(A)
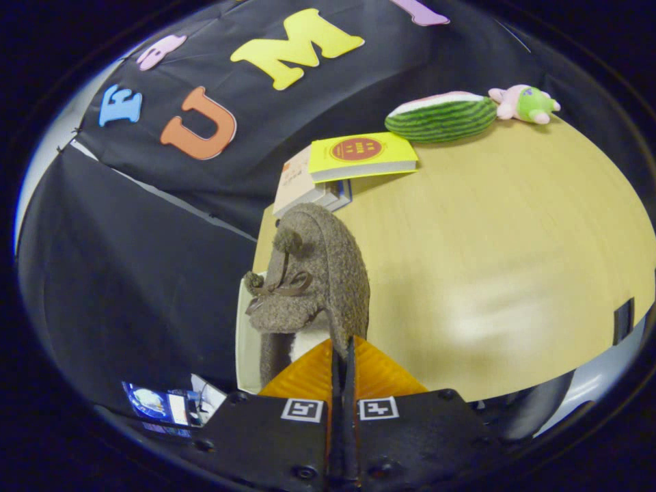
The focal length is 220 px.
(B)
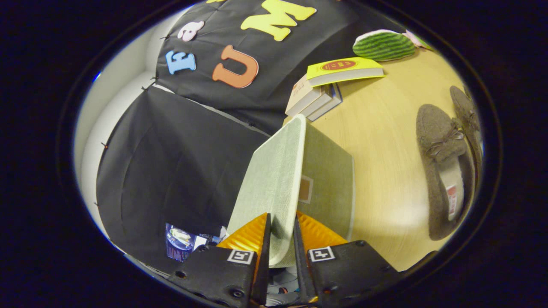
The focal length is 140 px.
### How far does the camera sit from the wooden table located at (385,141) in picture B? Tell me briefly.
About 23.0 cm.

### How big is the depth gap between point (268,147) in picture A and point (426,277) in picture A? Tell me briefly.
About 37.1 cm further away.

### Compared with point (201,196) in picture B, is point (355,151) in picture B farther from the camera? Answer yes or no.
no

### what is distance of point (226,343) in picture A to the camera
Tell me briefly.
About 90.1 cm.

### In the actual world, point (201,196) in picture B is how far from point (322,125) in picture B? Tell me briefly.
roughly 87.5 cm

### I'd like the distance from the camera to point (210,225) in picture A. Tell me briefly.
99.3 cm or so.

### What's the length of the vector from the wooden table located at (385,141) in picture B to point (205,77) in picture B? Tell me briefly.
The distance is about 103.9 cm.

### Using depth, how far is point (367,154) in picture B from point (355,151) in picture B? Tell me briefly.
Close to 4.0 cm.

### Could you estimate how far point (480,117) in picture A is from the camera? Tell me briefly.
The camera is 32.1 cm from point (480,117) in picture A.

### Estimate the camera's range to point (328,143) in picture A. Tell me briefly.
It's about 56.3 cm away.

